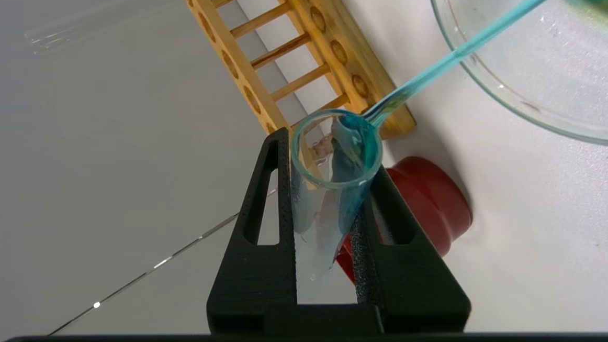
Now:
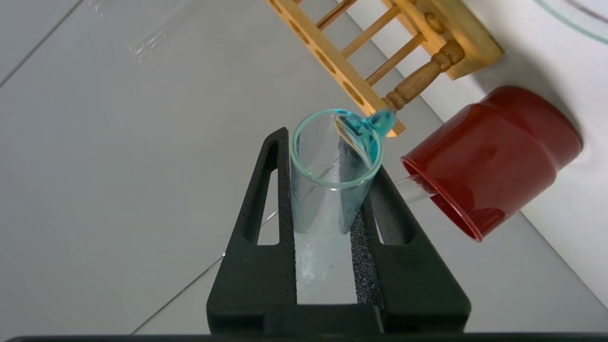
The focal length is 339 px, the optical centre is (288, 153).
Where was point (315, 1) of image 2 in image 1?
[249, 44]
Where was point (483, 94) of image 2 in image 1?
[393, 161]
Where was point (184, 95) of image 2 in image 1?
[85, 109]
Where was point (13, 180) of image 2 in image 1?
out of view
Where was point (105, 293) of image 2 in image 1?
out of view
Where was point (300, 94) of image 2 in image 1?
[218, 132]
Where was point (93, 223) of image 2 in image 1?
out of view
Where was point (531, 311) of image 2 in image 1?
out of view
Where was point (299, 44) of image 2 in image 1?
[225, 82]
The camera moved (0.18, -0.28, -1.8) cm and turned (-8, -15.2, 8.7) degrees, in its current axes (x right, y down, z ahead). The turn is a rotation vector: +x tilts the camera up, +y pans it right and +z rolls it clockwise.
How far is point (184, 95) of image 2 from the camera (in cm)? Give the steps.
In image 1: (85, 109)
Lens distortion: small
With the camera's turn undone = (85, 109) rotated by (8, 15.2, -8.7) degrees = (183, 90)
Shift in y = 90 - 95 = -5 px, too small to triangulate
Depth ≈ 46.9 cm
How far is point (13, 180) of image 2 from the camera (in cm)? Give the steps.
In image 1: out of view, so can't triangulate
Depth ≈ 51.0 cm
